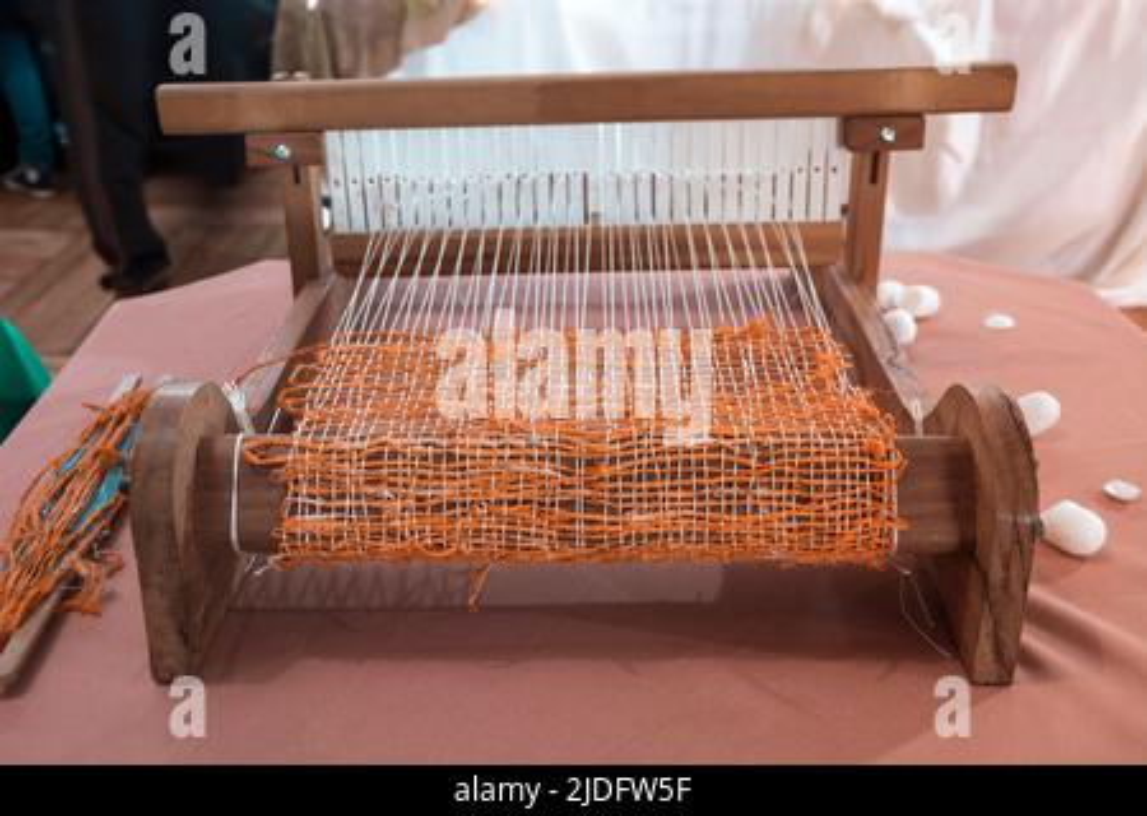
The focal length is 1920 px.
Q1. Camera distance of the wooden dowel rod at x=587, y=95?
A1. 1112 mm, roughly.

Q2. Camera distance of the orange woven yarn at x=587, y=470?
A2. 882 mm, roughly.

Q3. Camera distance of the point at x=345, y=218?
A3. 1288 mm, roughly.

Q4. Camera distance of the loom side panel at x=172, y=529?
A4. 869 mm, roughly.

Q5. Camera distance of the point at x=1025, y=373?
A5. 1200 mm, roughly.

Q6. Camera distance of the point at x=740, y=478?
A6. 881 mm, roughly.

